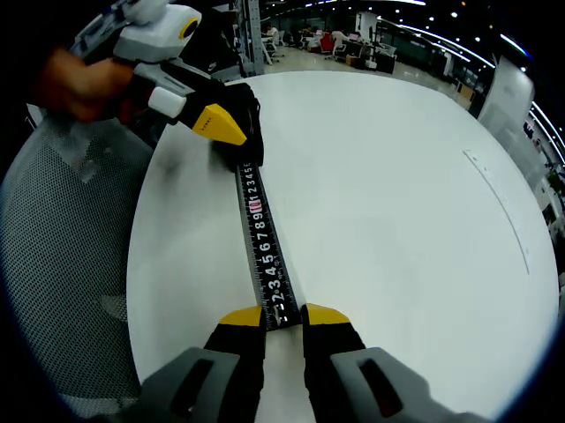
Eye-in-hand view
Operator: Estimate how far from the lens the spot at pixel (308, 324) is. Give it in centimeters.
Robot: 8.4 cm
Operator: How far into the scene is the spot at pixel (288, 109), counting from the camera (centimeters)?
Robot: 28.0 cm
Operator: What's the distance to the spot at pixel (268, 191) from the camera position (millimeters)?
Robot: 183 mm
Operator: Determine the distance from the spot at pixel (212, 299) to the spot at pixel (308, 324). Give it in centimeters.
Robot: 8.3 cm
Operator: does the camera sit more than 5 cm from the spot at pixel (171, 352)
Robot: yep
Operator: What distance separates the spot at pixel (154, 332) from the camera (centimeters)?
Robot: 10.9 cm
